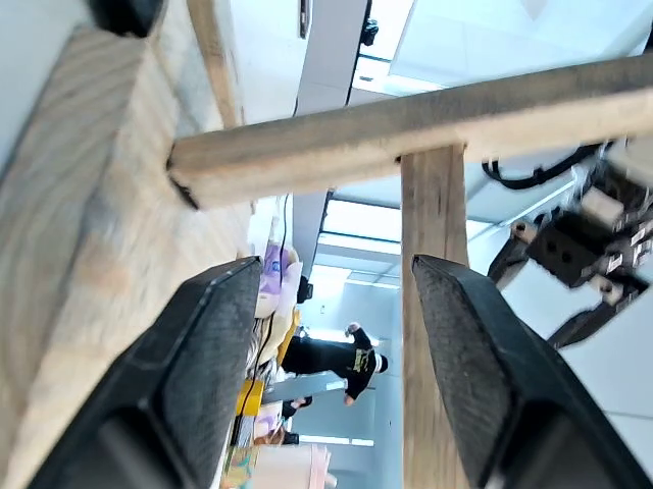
What depth does the camera see the spot at pixel [182, 156] at (millimetres)? Leave out the unit. Answer: 135
depth from camera for the spot at pixel [372, 140]
[millimetres] Leave out the unit. Answer: 132
Along the viewing direction, how far away is the spot at pixel [544, 121] (millimetres)? Leave out the unit. Answer: 132
I want to know how far the spot at pixel [434, 105] is from the camera. [millimetres] Leave out the unit. Answer: 132
